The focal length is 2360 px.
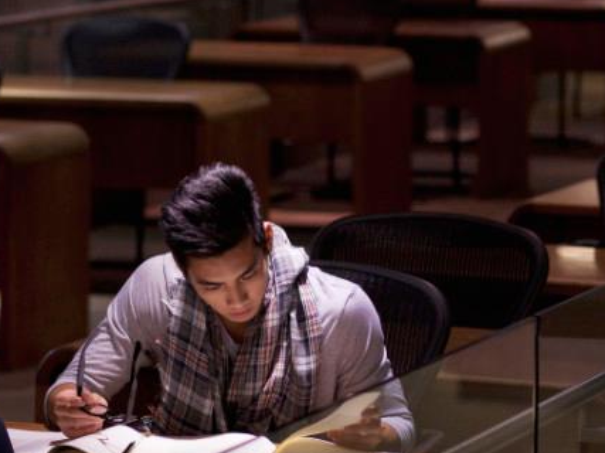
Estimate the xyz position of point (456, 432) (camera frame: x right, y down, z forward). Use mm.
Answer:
(189, 252, 2886)

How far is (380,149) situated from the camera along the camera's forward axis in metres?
10.3

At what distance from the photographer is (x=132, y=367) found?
433 centimetres

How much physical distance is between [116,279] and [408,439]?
6805 mm

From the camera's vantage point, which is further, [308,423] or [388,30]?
[388,30]

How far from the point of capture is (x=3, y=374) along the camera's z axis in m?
7.77

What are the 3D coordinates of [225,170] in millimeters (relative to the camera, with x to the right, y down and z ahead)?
(-132, -97, 4086)

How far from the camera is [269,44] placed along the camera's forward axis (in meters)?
10.8

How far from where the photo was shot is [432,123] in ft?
47.9

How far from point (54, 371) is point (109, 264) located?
5.29m

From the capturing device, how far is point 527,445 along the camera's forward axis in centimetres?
313

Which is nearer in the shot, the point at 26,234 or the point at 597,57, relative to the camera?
the point at 26,234

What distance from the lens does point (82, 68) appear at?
9.92 meters

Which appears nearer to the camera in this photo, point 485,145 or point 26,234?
point 26,234

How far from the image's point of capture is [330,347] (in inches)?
165

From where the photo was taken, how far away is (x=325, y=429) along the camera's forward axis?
2836 millimetres

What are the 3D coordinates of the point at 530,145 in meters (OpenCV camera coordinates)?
(1.35, -0.48, 13.96)

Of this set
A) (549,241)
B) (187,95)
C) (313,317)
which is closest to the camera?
(313,317)

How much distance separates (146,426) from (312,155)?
9.06m

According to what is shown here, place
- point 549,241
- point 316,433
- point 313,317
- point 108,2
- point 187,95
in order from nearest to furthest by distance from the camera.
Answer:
point 316,433
point 313,317
point 549,241
point 187,95
point 108,2

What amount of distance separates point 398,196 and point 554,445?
24.1 ft

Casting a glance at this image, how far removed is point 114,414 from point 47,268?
3594 millimetres

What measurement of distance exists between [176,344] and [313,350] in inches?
9.7
